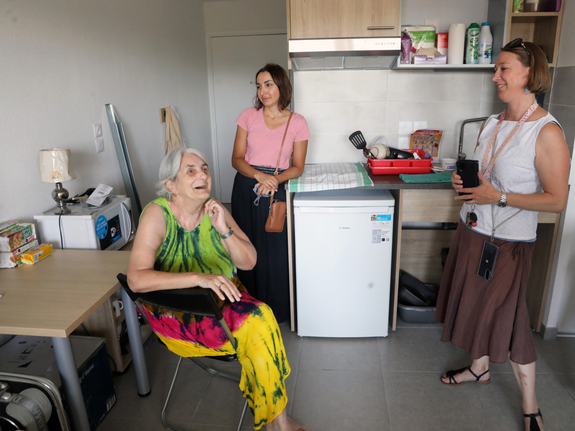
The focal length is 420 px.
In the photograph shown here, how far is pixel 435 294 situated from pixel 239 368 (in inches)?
51.1

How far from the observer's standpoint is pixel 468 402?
189 cm

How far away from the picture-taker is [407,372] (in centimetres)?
212

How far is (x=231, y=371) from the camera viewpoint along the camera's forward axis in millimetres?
2171

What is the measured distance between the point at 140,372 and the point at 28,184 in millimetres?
1001

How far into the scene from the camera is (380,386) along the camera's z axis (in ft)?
6.63

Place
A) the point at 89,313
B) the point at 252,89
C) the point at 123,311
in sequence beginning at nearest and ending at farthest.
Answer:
the point at 89,313
the point at 123,311
the point at 252,89

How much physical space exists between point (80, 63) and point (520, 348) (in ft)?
8.43

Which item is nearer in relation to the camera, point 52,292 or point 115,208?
point 52,292

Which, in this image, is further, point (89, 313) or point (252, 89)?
point (252, 89)

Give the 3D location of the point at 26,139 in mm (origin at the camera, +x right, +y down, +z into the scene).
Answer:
(-1181, -347, 1953)

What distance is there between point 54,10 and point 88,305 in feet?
5.10

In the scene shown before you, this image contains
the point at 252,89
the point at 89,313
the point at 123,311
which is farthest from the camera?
the point at 252,89

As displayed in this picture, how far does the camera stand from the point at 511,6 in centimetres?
227

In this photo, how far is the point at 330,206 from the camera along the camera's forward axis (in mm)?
2157

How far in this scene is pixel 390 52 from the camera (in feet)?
7.25

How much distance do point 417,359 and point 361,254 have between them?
2.06 ft

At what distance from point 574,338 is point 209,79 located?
13.2 feet

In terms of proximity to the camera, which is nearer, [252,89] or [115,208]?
[115,208]

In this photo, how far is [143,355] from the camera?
1927 millimetres

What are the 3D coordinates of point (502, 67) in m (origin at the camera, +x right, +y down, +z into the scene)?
(0.78, -0.54, 1.52)

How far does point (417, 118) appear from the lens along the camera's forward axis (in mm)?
2737

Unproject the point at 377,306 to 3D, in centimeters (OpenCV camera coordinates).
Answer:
(50, 50, 233)
